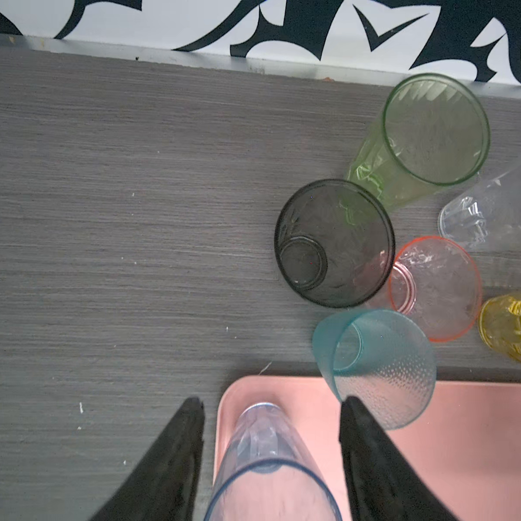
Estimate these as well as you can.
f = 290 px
* **the tray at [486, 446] sideways distance from gripper:** 0.239 m right
* **forward gap from the gripper tips along the gripper's pointing direction to the tray:** 0.130 m
